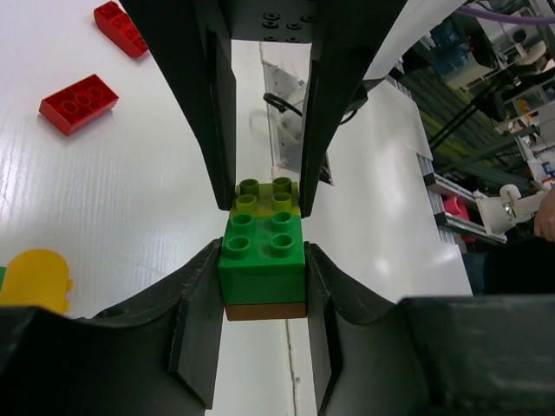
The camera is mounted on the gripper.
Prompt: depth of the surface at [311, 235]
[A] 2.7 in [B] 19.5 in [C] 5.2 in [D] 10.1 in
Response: [B]

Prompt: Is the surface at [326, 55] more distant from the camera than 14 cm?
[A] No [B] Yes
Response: [A]

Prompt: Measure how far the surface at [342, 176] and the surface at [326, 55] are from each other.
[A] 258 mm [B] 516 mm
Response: [B]

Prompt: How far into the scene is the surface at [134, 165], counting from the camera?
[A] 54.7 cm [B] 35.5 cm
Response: [B]

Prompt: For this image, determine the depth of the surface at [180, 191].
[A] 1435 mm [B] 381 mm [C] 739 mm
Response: [B]

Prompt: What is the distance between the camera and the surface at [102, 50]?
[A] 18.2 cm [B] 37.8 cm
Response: [B]

